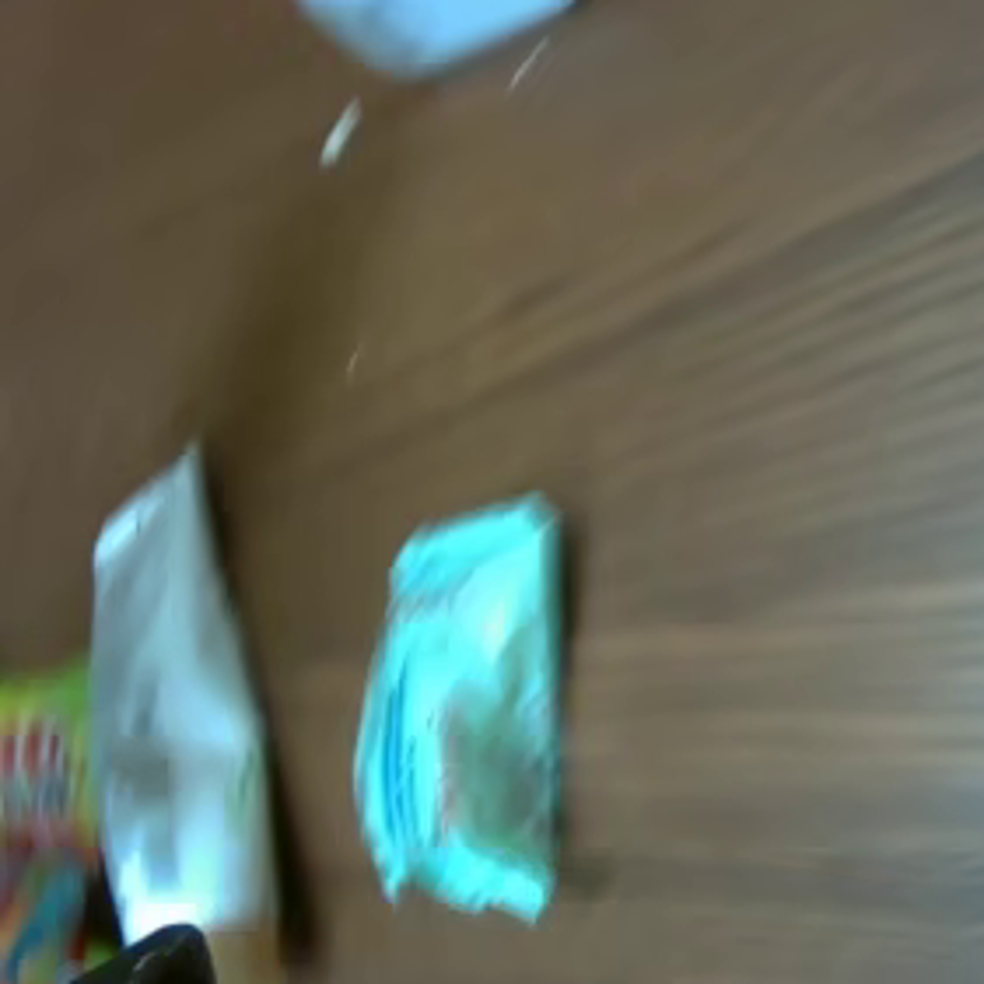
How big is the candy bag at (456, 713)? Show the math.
True span ~ 12.3 cm
Opposite edges: (456, 523), (456, 905)
Apparent span = 905 - 523 = 382 px
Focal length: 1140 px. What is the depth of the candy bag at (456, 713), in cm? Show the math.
Distance = focal length * true span / apparent span = 1140 * 12.3 / 382 = 36.7 cm
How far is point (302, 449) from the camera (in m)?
0.444
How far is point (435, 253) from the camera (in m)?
0.415
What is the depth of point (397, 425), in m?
0.419
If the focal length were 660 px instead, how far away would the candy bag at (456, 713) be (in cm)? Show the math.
Distance = focal length * true span / apparent span = 660 * 12.3 / 382 = 21.3 cm
